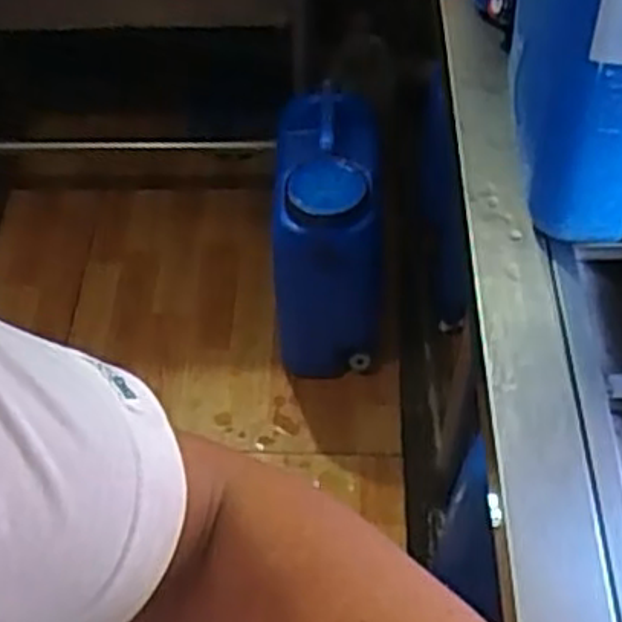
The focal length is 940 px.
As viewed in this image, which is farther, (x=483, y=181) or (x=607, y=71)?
(x=483, y=181)

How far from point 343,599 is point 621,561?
570 millimetres

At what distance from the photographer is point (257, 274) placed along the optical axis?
1.735 meters

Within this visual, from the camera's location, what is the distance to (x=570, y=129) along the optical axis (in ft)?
3.016

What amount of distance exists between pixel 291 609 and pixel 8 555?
0.320 ft

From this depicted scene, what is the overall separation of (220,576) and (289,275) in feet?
3.692

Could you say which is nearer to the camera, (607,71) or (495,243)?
(607,71)

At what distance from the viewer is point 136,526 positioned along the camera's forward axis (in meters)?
0.311

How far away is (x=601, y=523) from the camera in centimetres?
84.6

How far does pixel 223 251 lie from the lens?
5.792 feet

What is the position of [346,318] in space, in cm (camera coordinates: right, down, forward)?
(5.7, 1.2, 154.3)

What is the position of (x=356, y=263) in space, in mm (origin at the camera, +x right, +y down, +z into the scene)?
(73, -76, 1505)

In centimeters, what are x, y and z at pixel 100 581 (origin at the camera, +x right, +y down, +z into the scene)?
(-6.8, 8.7, 30.2)

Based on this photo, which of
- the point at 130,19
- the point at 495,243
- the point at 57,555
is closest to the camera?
the point at 57,555

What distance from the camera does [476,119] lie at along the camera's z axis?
114.9 centimetres

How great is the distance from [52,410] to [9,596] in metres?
0.057

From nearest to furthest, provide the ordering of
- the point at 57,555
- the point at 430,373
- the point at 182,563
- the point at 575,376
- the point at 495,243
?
the point at 57,555 → the point at 182,563 → the point at 575,376 → the point at 495,243 → the point at 430,373

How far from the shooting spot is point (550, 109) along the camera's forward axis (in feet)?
3.074

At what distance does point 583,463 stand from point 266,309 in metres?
0.924

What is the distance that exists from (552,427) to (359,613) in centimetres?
60.7

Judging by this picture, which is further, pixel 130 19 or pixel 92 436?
pixel 130 19

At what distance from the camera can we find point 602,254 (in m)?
1.044

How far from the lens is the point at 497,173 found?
1.074 m
